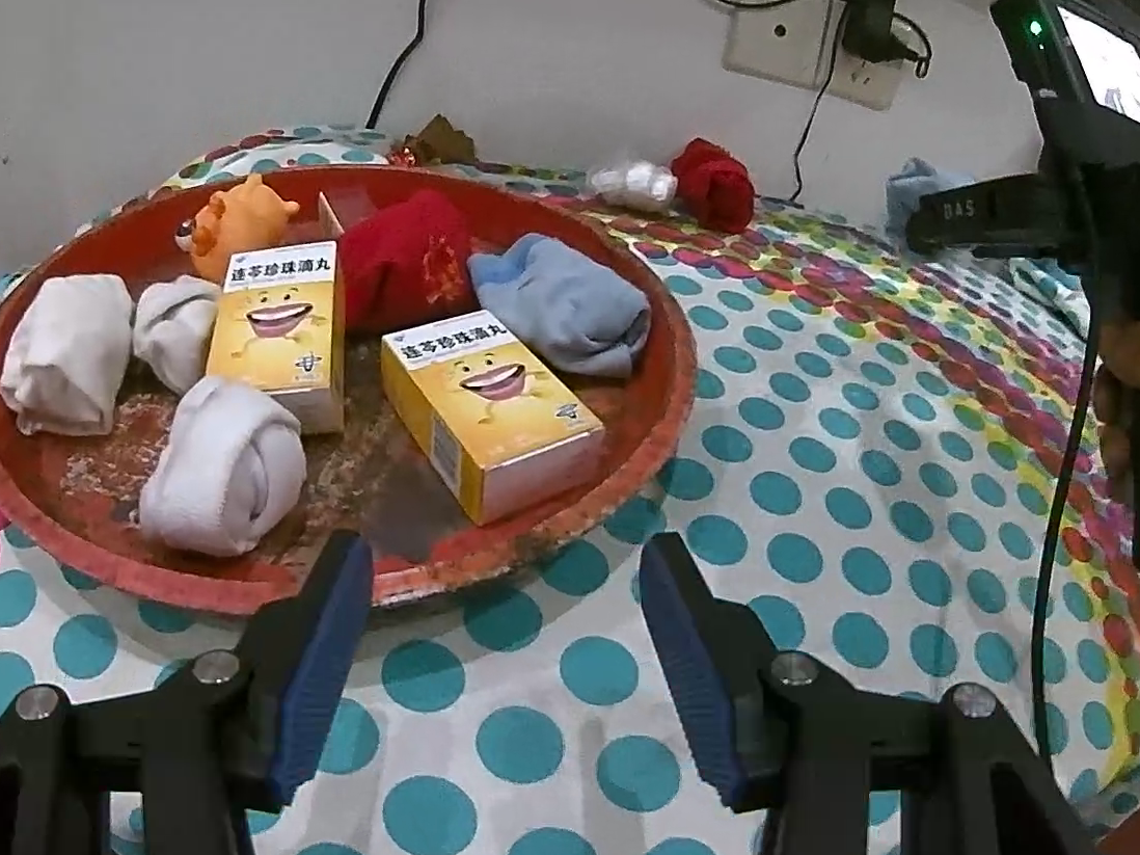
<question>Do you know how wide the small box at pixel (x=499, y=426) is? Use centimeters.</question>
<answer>5.8 cm</answer>
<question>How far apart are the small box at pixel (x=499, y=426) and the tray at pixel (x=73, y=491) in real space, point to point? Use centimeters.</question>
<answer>17.4 cm</answer>
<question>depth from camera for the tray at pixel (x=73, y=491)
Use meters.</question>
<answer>0.210 m</answer>
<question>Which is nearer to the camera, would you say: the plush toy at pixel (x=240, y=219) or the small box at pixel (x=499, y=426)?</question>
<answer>The small box</answer>
